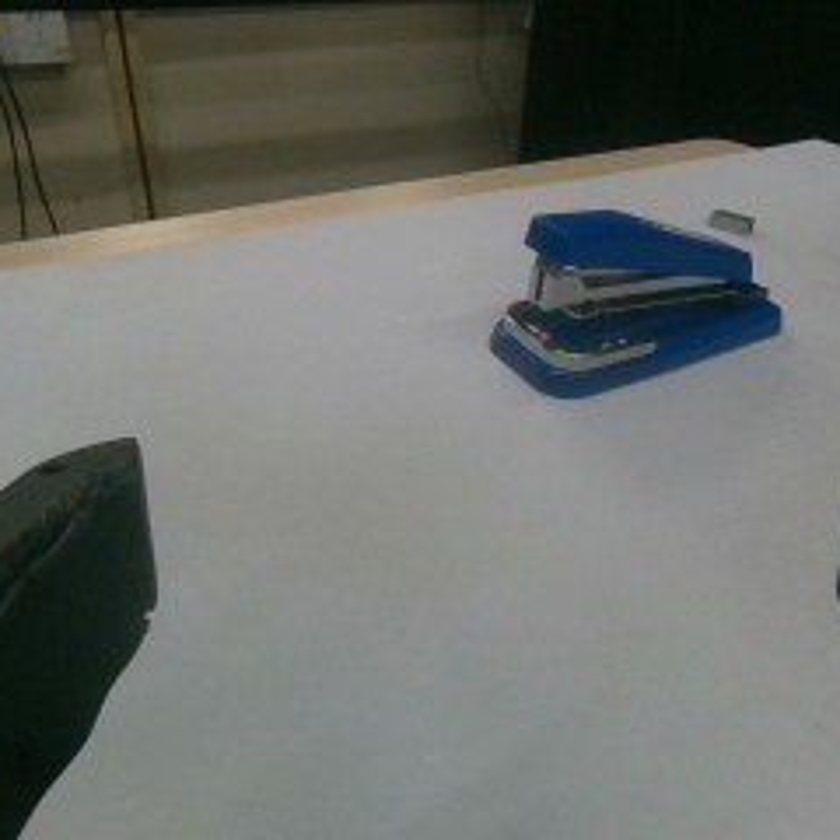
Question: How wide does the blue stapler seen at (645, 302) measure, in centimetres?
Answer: Around 6.9cm, I'd say.

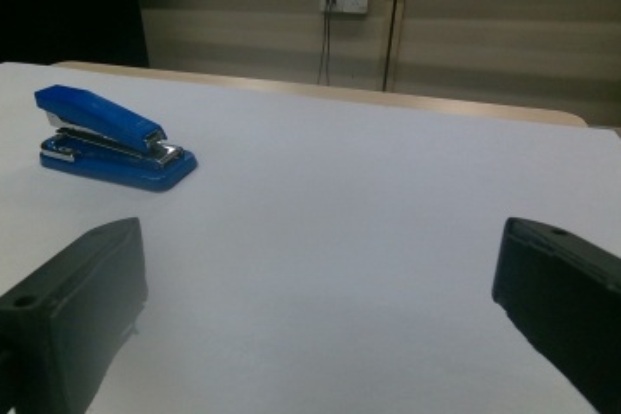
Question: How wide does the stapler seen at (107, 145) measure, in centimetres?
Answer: Around 5.8cm, I'd say.

